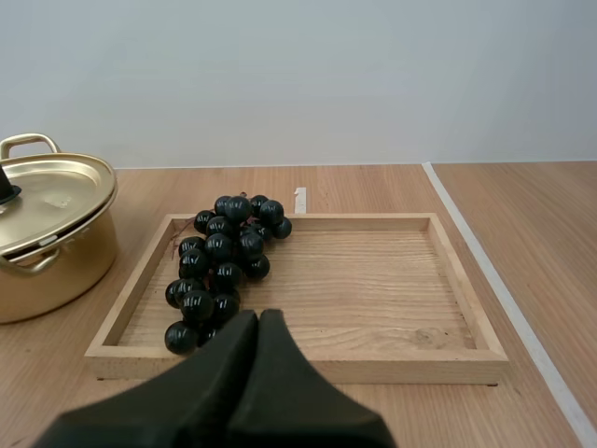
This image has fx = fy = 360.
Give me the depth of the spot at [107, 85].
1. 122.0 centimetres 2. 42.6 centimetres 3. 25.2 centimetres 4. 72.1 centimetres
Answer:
2
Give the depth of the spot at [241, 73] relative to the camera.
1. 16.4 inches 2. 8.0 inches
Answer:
1
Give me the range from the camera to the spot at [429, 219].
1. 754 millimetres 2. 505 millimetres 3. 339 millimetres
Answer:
3
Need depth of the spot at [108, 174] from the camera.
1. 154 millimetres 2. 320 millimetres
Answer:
2
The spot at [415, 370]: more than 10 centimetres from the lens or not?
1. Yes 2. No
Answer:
1
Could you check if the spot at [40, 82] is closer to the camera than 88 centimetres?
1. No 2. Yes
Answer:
2
